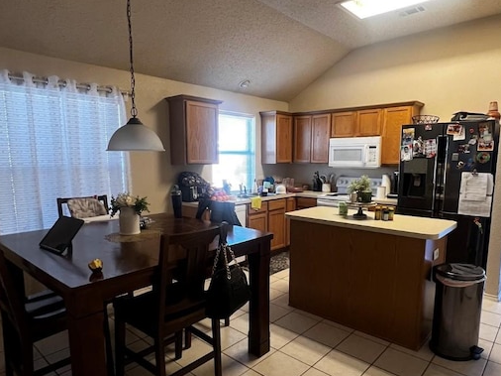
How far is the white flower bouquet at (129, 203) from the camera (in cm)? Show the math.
Edge pixels: (110, 202), (148, 205)
Physical span ≈ 27.9 cm
Span in pixels = √((148 − 110)² + (205 − 202)²) = 38 px
Focal length ≈ 340 px
Distance from the camera = focal length × physical span / span in pixels = 340 × 27.9 / 38 = 249.6 cm
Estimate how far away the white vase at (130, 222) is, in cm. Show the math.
Edge pixels: (129, 207), (129, 235)
Physical span ≈ 21.0 cm
Span in pixels = 235 − 207 = 28 px
Distance from the camera = focal length × physical span / span in pixels = 340 × 21.0 / 28 = 255.0 cm
